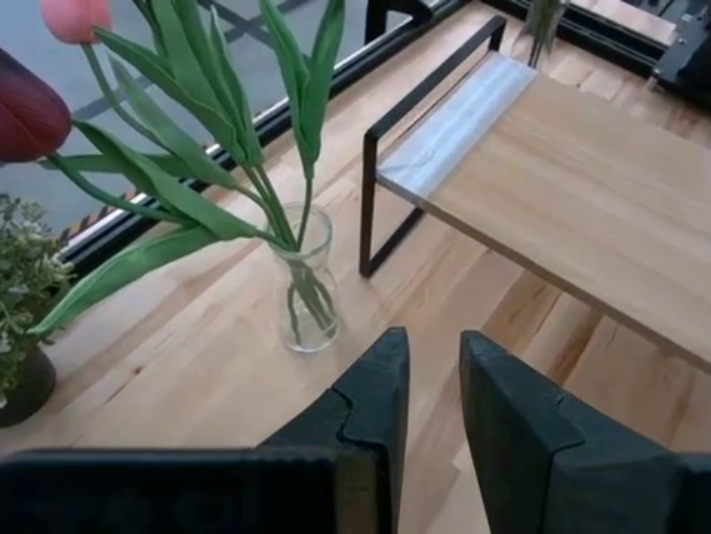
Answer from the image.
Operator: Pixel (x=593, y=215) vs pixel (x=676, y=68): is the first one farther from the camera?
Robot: no
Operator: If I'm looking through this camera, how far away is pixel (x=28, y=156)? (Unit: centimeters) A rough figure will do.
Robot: ~19 cm
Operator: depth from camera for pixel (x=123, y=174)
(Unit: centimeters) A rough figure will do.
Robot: ~24 cm
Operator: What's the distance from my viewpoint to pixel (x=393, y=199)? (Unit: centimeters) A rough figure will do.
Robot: ~53 cm
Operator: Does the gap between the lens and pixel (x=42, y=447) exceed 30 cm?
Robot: yes
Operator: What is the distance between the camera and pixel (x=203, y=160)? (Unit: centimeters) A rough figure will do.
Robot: ~29 cm
